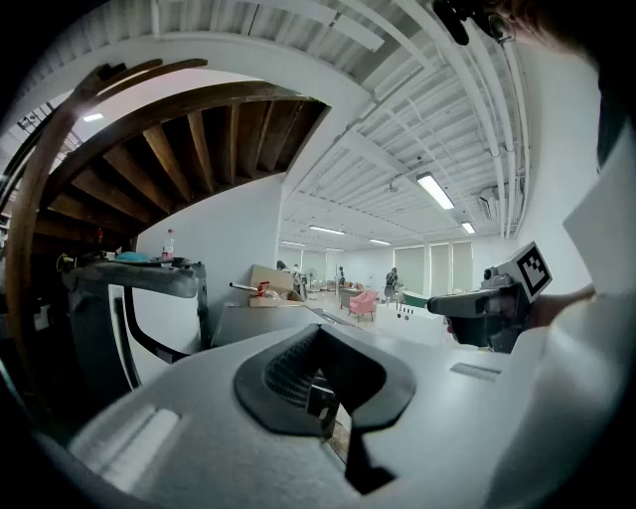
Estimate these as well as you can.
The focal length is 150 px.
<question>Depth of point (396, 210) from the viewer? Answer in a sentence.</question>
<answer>The depth is 3.36 m.</answer>
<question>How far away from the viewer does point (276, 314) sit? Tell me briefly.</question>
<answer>Around 0.88 m.</answer>
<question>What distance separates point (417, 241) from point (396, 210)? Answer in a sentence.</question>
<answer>They're about 3.08 m apart.</answer>
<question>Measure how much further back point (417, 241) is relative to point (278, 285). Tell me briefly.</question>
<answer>Roughly 3.55 m farther from the camera.</answer>
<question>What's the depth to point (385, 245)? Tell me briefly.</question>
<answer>Depth: 6.10 m.</answer>
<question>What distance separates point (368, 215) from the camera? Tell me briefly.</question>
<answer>Depth: 3.82 m.</answer>
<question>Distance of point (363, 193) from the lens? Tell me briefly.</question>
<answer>Depth: 2.82 m.</answer>
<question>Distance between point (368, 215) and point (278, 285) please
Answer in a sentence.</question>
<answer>My estimate is 3.02 m.</answer>
